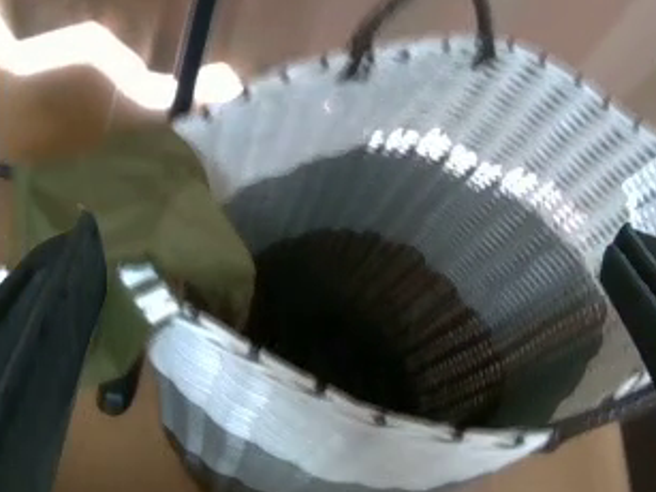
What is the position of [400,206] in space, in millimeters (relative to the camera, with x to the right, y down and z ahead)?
(80, -42, 775)

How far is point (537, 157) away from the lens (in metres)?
0.681

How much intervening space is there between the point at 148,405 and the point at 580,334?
0.475m

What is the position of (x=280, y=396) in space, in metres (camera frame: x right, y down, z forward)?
(-0.027, 0.088, 0.400)

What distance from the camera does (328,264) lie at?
2.715 feet

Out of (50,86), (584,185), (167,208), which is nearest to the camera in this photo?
(167,208)

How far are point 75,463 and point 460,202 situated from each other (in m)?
0.504

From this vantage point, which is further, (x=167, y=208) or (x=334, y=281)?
(x=334, y=281)

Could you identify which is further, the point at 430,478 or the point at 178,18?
the point at 178,18

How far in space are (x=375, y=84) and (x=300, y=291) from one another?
32.2 centimetres

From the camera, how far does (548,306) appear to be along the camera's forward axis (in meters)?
0.728

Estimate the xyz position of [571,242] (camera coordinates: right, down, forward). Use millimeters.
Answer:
(241, -2, 695)

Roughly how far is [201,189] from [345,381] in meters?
0.479

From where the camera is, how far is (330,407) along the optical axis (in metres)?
0.386

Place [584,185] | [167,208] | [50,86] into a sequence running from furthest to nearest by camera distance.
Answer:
[50,86] > [584,185] > [167,208]

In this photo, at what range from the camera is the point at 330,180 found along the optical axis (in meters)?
0.712

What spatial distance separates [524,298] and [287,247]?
265 mm

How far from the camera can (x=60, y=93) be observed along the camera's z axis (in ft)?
3.082

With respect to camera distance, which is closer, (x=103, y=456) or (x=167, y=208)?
(x=167, y=208)

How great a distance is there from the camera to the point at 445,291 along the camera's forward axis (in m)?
0.823

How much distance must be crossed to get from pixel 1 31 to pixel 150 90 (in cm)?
21.1

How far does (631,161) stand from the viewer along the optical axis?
0.631 m

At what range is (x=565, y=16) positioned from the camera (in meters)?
0.919
